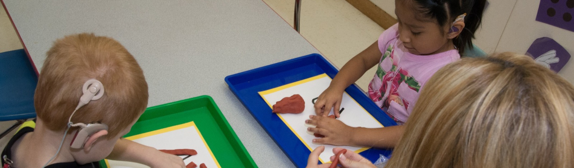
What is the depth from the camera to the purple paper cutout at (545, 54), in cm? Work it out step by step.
Opposite edges: (532, 42), (565, 64)
Actual span across the line of sight ≈ 19.6 cm
Span in the image = √((565 - 532)² + (64 - 42)²) = 40 px
Focal length ≈ 420 px
Distance = focal length × actual span / span in the image = 420 × 19.6 / 40 = 205.8 cm
